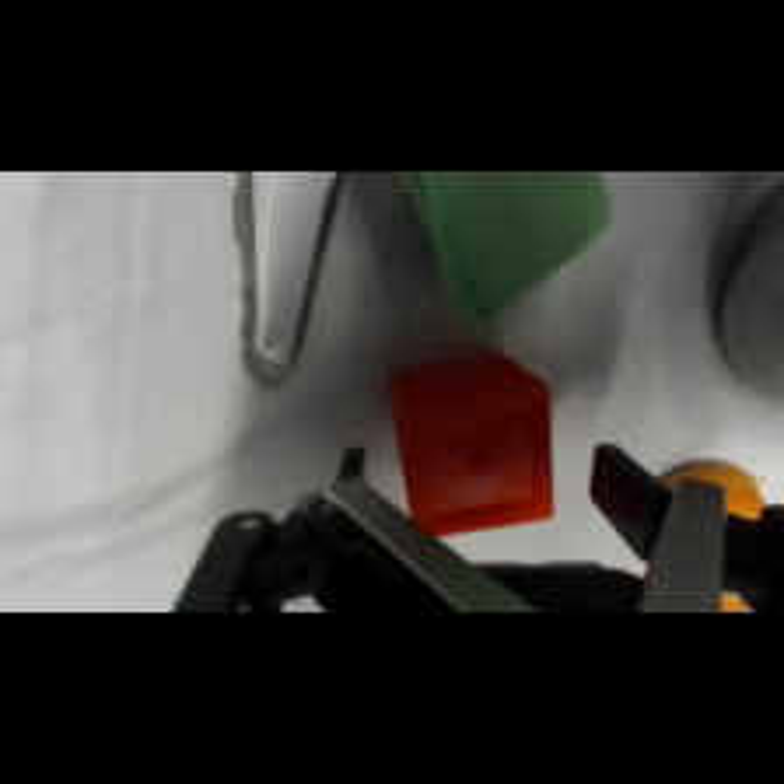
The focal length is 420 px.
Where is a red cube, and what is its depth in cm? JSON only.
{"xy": [470, 439], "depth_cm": 15.6}
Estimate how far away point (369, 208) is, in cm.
17.3
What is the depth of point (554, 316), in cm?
19.2
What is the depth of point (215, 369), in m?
0.19
